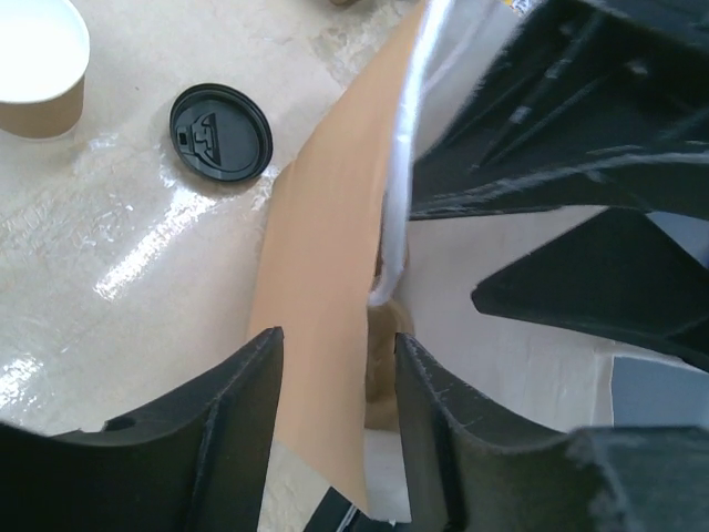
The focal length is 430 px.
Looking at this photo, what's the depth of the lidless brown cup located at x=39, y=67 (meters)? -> It's roughly 0.265 m from the lens.
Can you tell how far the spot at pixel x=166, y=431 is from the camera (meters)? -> Depth: 0.065 m.
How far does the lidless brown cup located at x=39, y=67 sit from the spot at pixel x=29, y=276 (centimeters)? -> 14.8 cm
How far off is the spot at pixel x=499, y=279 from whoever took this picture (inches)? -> Looks like 7.3 in.
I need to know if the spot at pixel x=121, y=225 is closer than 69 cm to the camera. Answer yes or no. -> Yes
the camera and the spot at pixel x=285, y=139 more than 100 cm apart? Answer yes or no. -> No
